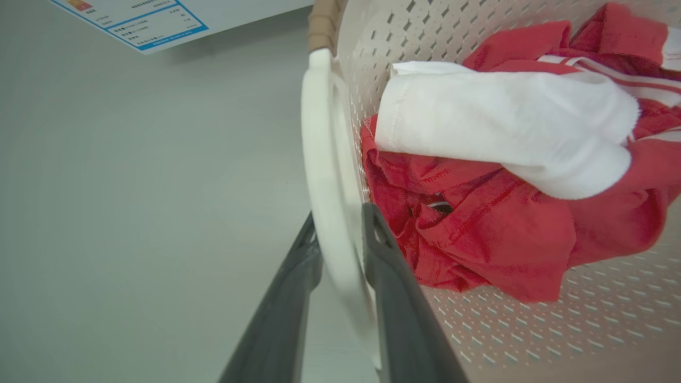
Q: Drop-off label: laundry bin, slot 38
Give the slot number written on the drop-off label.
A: Slot 38
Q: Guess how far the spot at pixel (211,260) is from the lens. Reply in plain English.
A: Depth: 10.5 inches.
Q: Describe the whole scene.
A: A gripper with two dark fingers is positioned over the white rim of a perforated laundry basket. Inside the basket are a red garment with white stripes and a white piece of clothing that looks like a sock. A plain grey-green surface fills the left side, with part of a white object bearing a blue-bordered label at the top.
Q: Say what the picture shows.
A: The picture shows a gripper at the edge of a light-coloured basket holding red and white clothing.
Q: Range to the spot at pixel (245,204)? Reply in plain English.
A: 10.5 inches from the camera.
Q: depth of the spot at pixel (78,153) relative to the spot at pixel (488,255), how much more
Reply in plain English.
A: Something like 5.3 inches.
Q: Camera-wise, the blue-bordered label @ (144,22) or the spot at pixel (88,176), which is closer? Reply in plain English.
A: the blue-bordered label @ (144,22)
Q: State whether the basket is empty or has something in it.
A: The basket has clothes in it.
